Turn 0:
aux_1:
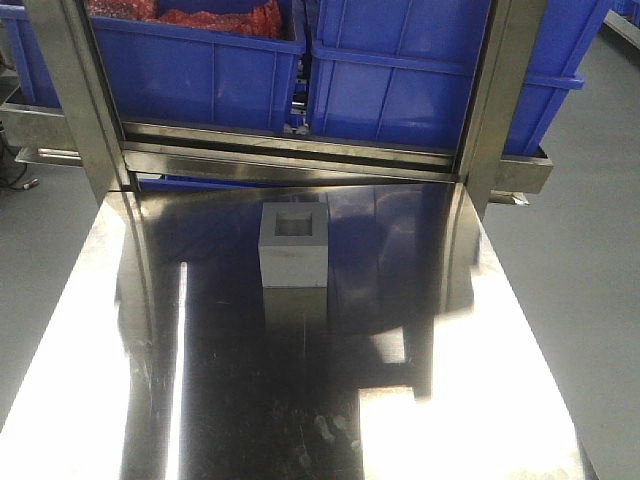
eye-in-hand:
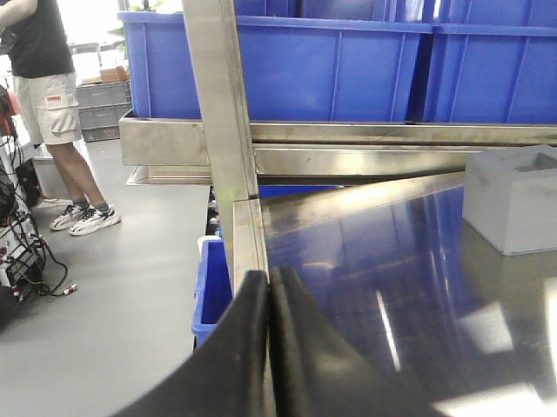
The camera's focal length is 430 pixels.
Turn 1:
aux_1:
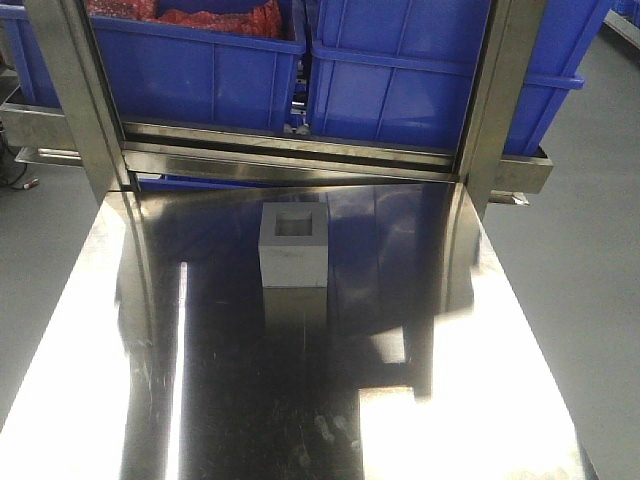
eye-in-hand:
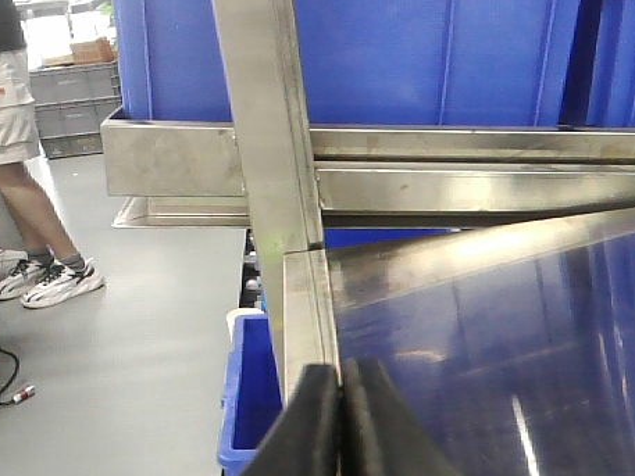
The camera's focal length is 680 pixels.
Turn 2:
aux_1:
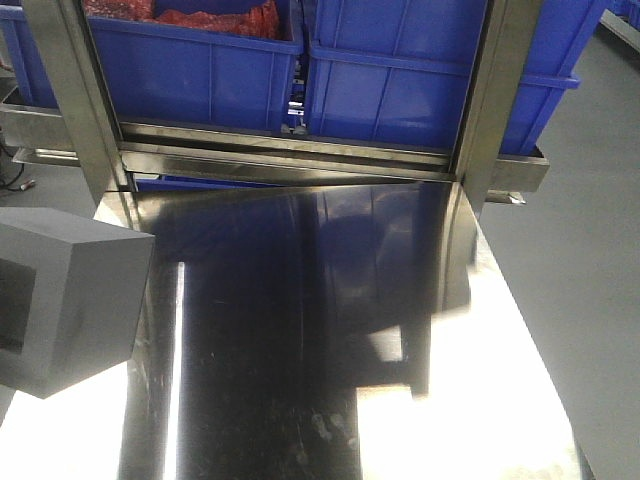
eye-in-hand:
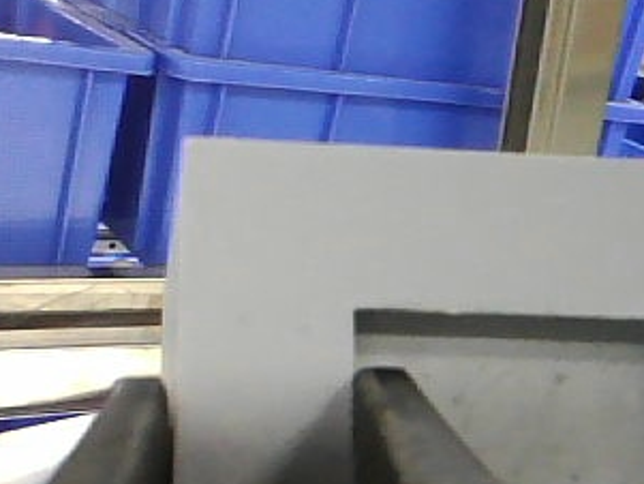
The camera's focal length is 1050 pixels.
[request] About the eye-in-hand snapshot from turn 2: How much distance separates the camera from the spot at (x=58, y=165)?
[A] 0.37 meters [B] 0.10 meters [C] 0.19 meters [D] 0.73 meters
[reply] [D]
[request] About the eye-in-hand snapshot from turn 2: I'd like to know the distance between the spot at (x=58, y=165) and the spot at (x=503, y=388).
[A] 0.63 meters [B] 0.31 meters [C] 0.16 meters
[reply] [A]
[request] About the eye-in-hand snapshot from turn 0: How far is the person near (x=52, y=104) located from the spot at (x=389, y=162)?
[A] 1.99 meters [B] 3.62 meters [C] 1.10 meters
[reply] [A]
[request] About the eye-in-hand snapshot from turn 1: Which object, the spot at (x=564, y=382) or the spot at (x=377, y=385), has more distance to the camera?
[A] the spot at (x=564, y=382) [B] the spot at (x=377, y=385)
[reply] [A]
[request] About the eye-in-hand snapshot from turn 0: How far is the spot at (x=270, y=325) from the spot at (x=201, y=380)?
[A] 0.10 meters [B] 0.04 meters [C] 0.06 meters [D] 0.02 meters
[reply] [B]
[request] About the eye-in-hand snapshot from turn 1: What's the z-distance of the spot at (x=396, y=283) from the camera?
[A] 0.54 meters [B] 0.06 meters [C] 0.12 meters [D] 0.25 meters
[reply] [A]
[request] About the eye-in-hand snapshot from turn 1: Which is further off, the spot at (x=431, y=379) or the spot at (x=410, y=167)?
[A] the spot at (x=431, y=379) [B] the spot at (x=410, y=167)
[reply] [B]
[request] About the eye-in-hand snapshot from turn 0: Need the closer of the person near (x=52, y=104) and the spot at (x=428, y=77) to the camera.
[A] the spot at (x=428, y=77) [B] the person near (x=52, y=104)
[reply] [A]
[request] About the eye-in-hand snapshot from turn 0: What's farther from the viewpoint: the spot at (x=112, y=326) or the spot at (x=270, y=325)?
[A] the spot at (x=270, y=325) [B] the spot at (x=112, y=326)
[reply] [B]
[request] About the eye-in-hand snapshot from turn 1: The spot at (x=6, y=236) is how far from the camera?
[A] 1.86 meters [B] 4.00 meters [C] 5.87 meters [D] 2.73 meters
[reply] [D]
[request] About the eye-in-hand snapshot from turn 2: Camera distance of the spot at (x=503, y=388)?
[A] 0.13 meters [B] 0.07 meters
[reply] [A]
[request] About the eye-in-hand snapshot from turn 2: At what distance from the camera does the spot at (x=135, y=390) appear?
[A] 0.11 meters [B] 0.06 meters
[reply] [A]
